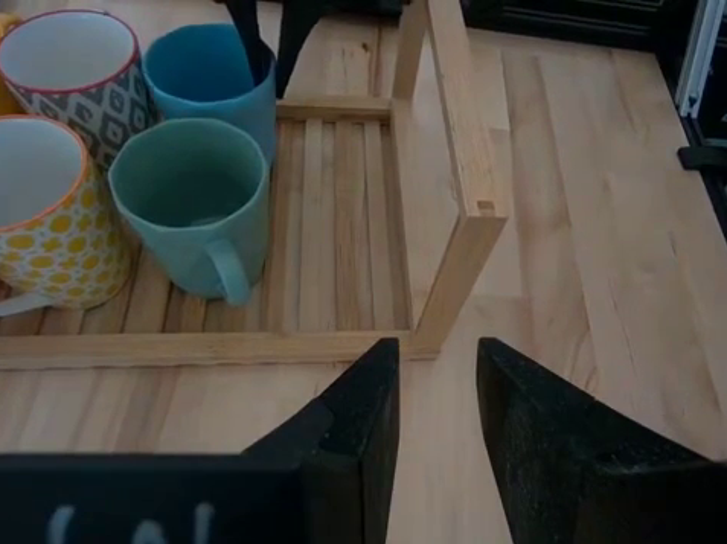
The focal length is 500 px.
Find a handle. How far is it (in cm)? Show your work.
Position in the image: (223, 253)
Endpoints: (217, 241), (242, 303)
Size in pixels = √((242 − 217)² + (303 − 241)²) = 67 px
True size ≈ 4.1 cm
Depth = focal length × true size ÷ size in pixels = 500 × 4.1 ÷ 67 = 30.6 cm
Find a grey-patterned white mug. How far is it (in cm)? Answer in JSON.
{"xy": [67, 58], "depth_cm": 31.6}
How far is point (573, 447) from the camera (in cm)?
6.3
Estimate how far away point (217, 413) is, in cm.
32.0
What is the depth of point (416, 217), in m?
0.395
